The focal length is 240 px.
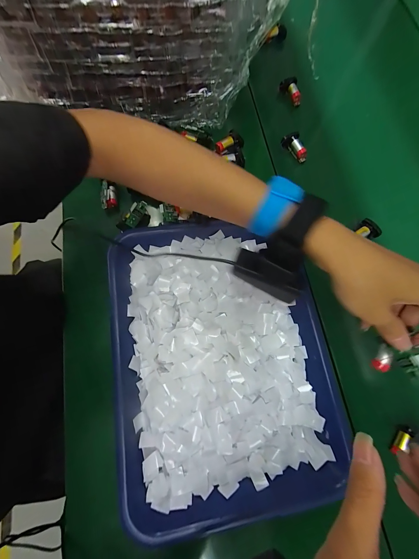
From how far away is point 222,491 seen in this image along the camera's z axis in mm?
256

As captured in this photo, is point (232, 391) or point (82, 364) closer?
point (232, 391)

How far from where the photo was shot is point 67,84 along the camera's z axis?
1.072 ft

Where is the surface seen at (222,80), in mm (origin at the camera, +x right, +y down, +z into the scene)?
(20, -300, 357)

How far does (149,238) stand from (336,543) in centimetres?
31.6

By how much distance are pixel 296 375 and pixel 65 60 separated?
18.64 inches

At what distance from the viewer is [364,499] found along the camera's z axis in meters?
0.141

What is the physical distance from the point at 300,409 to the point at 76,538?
0.277 meters

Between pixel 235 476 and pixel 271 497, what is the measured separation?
0.132 ft

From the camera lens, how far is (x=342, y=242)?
180 mm

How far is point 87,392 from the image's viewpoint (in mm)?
329

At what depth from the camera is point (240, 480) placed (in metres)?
0.264

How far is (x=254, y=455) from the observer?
0.270 meters

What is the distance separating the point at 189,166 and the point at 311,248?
0.122 metres

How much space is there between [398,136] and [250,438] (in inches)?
41.45

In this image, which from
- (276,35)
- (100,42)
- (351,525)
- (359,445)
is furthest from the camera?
(276,35)

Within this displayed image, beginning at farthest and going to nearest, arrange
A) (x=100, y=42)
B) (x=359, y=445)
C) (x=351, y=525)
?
(x=100, y=42) → (x=359, y=445) → (x=351, y=525)

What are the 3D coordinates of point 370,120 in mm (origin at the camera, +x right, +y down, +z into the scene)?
(545, -537, 798)

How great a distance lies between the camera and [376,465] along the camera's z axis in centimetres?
15.1

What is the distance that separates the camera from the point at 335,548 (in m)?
0.133

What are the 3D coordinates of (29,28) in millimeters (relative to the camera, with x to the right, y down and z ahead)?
(-179, -250, 236)

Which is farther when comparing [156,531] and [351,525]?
[156,531]

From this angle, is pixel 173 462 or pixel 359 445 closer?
pixel 359 445
